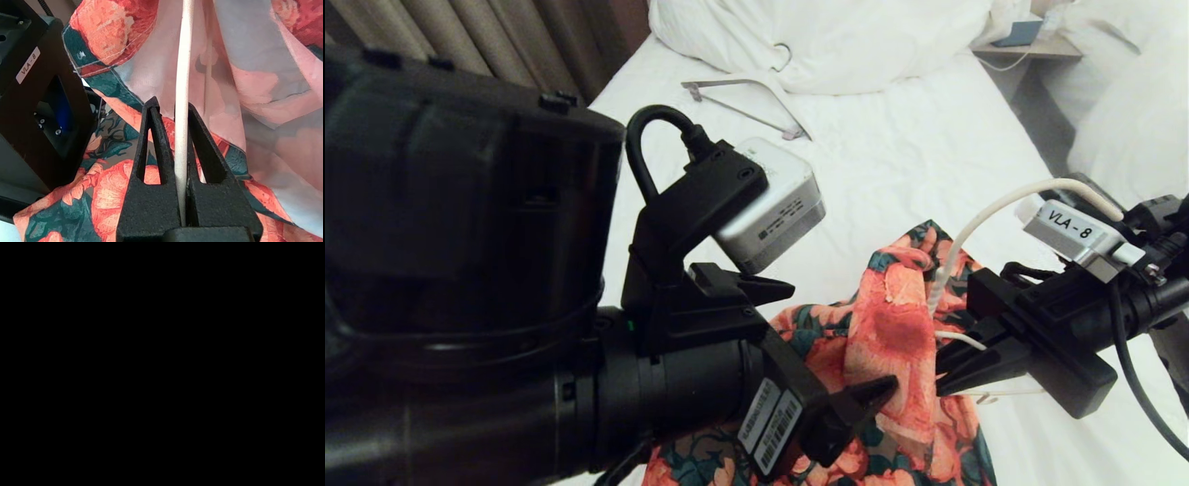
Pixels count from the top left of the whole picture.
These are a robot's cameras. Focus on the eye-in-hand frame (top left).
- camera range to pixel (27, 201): 377mm
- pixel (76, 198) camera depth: 298mm
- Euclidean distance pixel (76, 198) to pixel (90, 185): 22mm
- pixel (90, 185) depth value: 302mm
